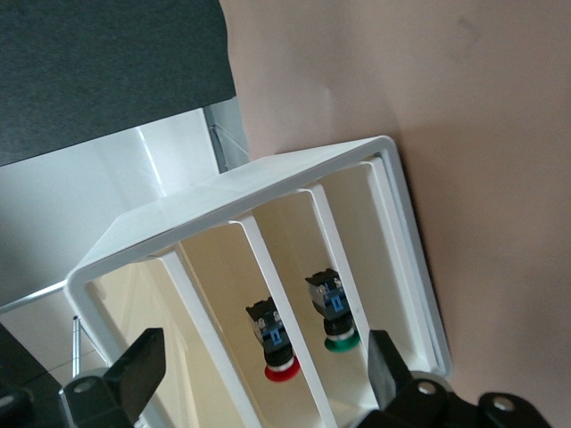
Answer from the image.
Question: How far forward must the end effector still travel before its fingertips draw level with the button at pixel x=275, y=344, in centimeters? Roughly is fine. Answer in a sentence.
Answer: Ignoring sideways offset, the button at pixel x=275, y=344 is ahead of the fingertips along the gripper's pointing direction by 17 cm.

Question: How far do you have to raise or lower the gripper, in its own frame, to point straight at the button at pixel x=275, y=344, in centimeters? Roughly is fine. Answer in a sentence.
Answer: The up/down move of the end effector in its own frame that lines it up with the button at pixel x=275, y=344 is 8 cm down.

